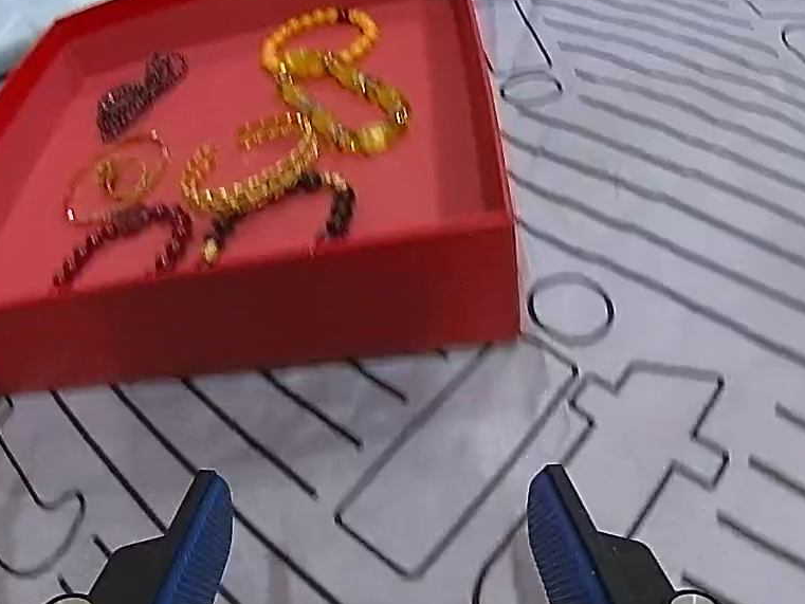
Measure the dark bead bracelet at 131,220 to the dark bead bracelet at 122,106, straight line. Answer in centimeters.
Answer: 10.2
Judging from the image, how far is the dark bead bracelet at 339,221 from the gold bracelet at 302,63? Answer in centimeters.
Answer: 11.5
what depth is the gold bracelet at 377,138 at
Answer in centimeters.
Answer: 25.4
